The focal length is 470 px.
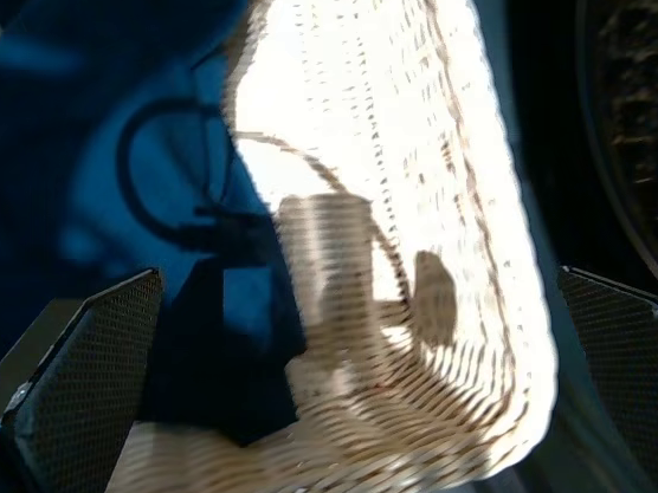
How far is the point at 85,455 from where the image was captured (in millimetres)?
75

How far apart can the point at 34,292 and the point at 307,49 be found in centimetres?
17.3

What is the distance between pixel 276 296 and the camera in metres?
0.225

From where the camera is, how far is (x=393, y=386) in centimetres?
23.5

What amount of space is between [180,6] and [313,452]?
0.673 feet

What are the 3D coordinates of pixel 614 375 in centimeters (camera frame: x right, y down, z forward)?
(5.6, 2.5, 9.2)

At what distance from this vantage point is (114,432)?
84 mm

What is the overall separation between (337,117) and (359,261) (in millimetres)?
76

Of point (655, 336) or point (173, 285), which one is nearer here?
point (655, 336)

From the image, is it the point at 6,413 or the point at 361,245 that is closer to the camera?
the point at 6,413

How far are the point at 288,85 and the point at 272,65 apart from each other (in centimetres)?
1.3

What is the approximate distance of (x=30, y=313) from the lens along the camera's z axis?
191 mm

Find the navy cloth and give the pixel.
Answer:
(75,156)

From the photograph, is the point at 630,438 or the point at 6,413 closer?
the point at 6,413

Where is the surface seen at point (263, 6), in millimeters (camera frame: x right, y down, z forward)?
(-34, -125, 237)

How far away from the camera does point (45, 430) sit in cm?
6.6

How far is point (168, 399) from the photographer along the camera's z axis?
0.687 ft

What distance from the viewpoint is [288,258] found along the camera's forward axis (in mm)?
234
